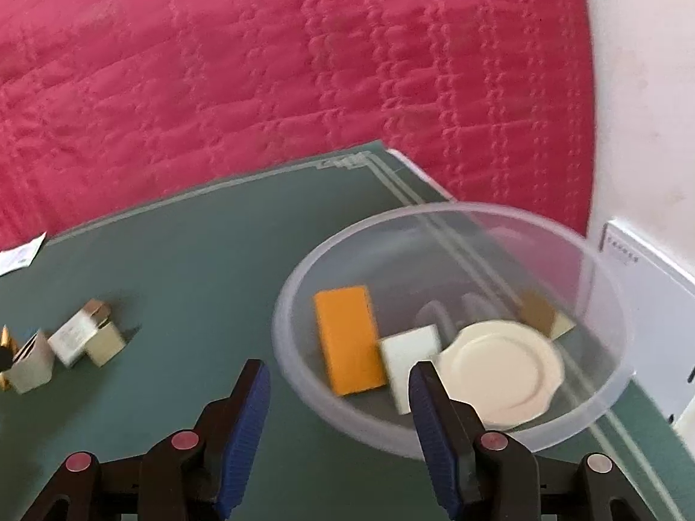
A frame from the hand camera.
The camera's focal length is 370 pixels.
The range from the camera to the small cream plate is 174 mm.
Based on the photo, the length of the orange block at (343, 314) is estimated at 59 mm.
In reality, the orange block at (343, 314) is 32 mm wide.
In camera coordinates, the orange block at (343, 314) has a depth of 208 mm.
